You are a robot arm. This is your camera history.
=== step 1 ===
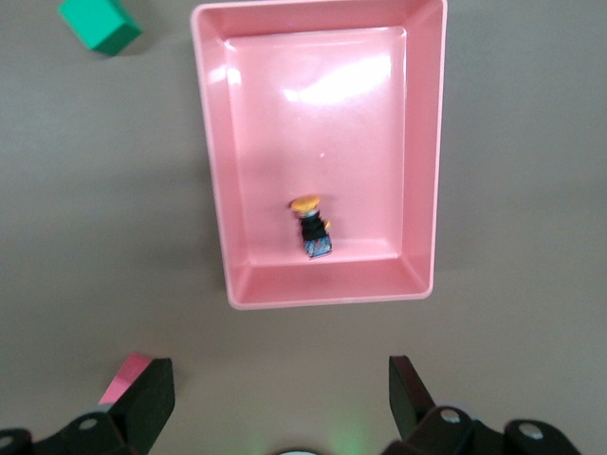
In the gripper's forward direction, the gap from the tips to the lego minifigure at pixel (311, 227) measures 32.7 cm.
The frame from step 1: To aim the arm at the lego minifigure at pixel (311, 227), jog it 2.1 cm right and 2.3 cm up.
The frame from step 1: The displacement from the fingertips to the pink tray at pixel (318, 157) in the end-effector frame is 3.1 cm right, 11.6 cm up and 33.2 cm forward.
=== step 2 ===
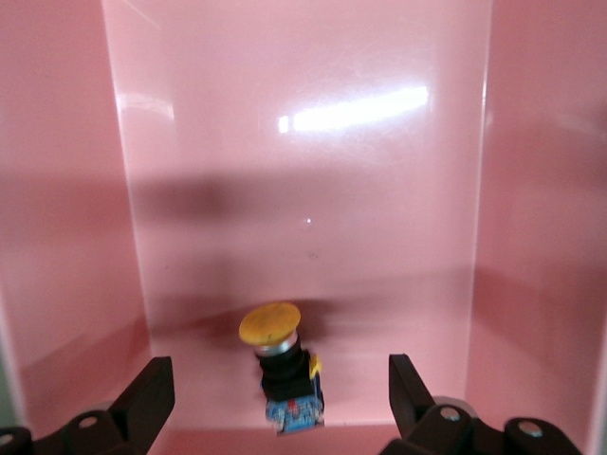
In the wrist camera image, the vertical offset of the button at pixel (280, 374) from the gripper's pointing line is 3.4 cm down.
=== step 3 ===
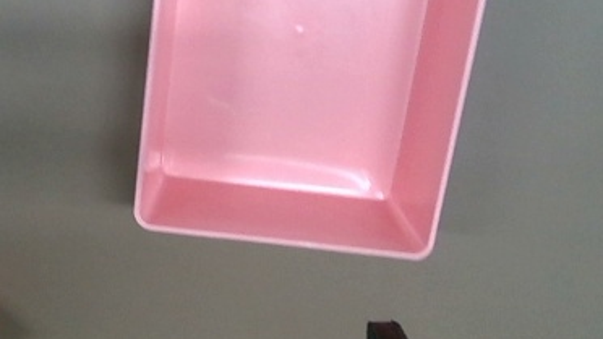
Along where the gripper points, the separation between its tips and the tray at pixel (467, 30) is 31.9 cm.
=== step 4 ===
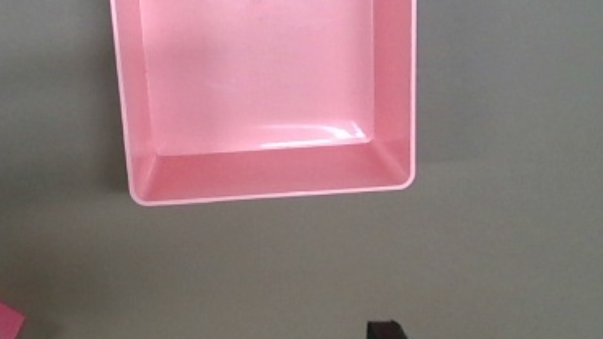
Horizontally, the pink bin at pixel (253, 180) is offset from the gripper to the right.
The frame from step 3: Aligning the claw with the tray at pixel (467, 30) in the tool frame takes 19.8 cm right and 7.9 cm up.
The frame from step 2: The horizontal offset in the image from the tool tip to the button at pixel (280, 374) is 0.4 cm left.
